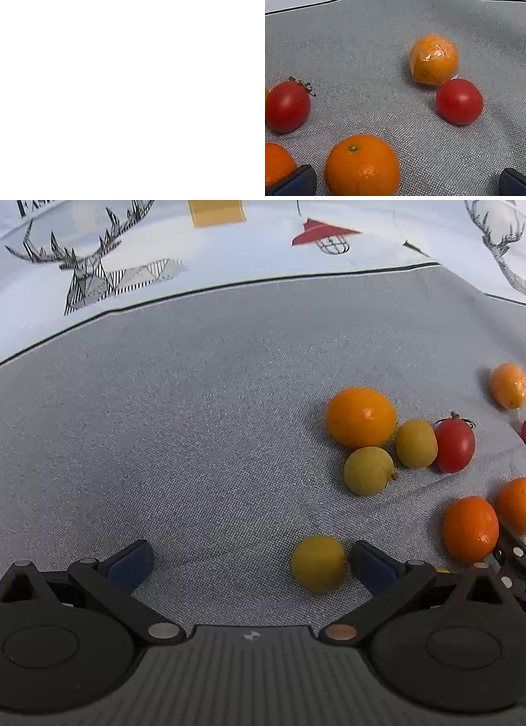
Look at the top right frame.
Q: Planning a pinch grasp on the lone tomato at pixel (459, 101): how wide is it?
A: ~3.0 centimetres.
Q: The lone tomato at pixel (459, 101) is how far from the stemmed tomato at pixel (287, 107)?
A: ~10.2 centimetres.
